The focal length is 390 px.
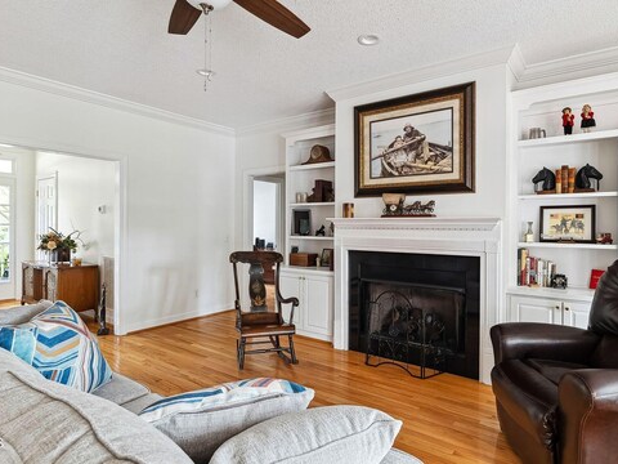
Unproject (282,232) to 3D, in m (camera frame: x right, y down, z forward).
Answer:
(-0.50, 0.01, 7.50)

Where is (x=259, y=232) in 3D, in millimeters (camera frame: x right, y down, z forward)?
(-1135, 15, 9072)

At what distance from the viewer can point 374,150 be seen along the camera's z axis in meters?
3.85

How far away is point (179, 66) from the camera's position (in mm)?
3465

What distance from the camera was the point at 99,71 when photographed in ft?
11.7

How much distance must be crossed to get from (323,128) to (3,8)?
2859mm

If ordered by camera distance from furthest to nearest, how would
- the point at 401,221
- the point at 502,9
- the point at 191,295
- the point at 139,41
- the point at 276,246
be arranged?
the point at 276,246
the point at 191,295
the point at 401,221
the point at 139,41
the point at 502,9

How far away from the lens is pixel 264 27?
2745 mm

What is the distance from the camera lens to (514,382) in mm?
2002

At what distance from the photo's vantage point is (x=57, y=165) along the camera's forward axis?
20.0ft

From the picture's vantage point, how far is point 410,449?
7.28ft

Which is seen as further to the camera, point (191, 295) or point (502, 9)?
point (191, 295)

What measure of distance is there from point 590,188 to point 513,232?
66cm

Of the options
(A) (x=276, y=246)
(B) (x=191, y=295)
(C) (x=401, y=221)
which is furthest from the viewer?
(A) (x=276, y=246)

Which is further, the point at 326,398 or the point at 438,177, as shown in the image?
the point at 438,177

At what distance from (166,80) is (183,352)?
105 inches

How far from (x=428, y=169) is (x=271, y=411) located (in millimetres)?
3006

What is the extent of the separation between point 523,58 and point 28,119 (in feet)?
14.7

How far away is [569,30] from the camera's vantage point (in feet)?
8.97

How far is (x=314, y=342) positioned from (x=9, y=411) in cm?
369

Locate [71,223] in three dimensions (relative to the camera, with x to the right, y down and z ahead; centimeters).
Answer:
(-350, -12, 588)

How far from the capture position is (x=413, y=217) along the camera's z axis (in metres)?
3.51
